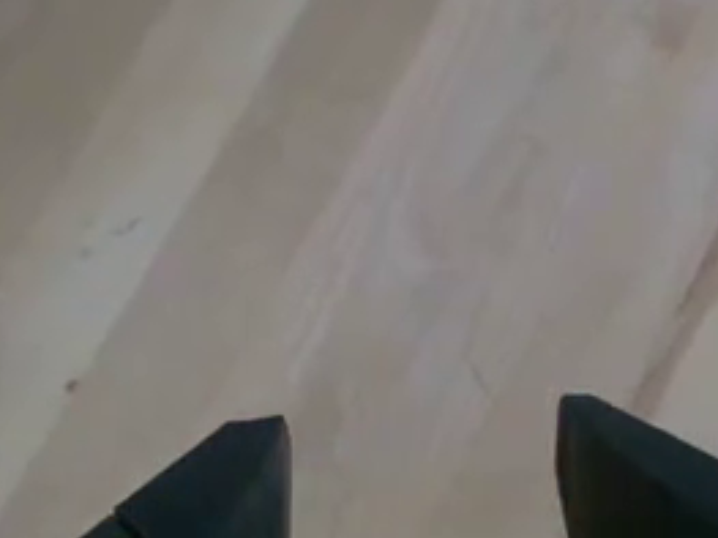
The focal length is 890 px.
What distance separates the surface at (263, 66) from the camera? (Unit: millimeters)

Its depth is about 349 millimeters.

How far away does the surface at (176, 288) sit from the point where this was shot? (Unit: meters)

Around 0.335 meters.

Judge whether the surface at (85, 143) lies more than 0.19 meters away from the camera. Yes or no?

Yes

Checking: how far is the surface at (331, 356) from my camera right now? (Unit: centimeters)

The depth is 33.6 centimeters.

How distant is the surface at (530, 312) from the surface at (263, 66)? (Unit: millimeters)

It comes to 142 millimeters.

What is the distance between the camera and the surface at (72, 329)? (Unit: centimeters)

About 33.0 centimeters from the camera.

